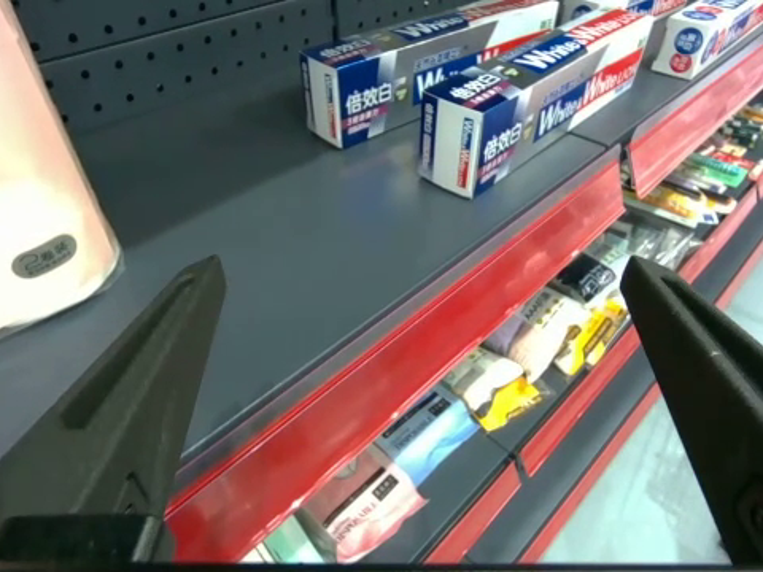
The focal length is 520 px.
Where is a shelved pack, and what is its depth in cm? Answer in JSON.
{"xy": [503, 110], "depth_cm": 28.9}
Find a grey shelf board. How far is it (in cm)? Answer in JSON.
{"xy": [333, 232], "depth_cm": 29.8}
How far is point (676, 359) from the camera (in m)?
0.10
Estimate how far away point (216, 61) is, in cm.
45.1
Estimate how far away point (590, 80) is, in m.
0.37
